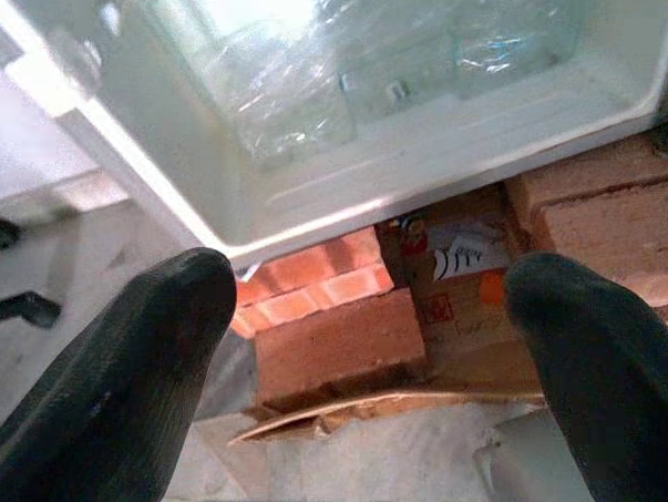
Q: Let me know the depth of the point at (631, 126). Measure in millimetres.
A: around 381 millimetres
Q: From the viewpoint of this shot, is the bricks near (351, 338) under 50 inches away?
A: yes
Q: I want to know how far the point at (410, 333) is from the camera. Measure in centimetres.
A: around 51.4 centimetres
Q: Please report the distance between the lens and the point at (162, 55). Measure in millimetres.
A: around 387 millimetres
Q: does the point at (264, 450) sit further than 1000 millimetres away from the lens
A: no
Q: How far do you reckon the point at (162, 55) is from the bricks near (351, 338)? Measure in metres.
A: around 0.349 metres
